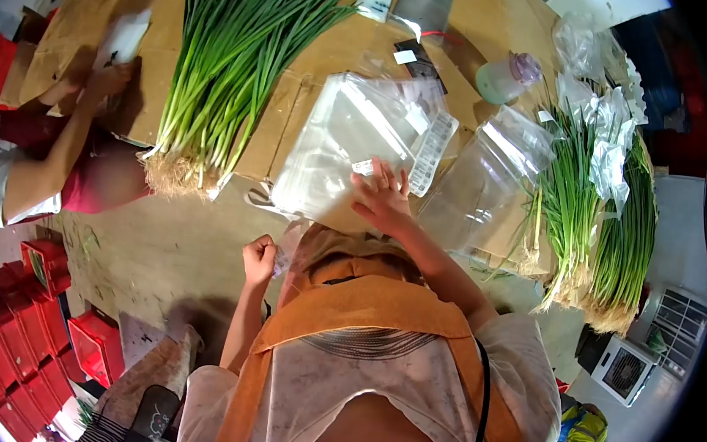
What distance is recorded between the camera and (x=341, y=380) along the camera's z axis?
21.2cm

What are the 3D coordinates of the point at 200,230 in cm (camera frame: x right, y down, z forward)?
(-88.0, 6.6, 132.3)

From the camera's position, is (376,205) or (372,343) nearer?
(372,343)

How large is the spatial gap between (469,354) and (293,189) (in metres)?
0.432

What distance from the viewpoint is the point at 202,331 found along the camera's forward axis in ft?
4.621

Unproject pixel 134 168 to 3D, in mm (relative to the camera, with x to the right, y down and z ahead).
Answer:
(-572, -134, 496)

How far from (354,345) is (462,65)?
65.6cm

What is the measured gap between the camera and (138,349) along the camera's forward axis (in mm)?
1434

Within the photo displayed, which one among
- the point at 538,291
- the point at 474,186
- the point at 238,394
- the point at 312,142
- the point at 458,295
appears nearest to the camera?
the point at 238,394

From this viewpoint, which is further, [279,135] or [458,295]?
[279,135]

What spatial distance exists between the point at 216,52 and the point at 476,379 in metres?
0.611

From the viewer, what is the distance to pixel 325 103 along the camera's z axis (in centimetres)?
49.7

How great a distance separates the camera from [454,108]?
561 mm

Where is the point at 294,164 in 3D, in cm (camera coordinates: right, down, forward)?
(-11.7, -11.3, 50.9)

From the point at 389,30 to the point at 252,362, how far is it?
687mm

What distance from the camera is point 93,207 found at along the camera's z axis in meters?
0.543

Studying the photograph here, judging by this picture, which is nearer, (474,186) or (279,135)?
(279,135)

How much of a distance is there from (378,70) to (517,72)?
1.043ft

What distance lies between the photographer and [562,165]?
60.9cm

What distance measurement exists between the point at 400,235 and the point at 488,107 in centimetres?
42.4

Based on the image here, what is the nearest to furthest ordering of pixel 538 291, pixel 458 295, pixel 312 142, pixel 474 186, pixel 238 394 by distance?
1. pixel 238 394
2. pixel 458 295
3. pixel 312 142
4. pixel 474 186
5. pixel 538 291

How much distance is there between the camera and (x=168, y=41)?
412 mm

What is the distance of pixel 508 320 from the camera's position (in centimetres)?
29.3
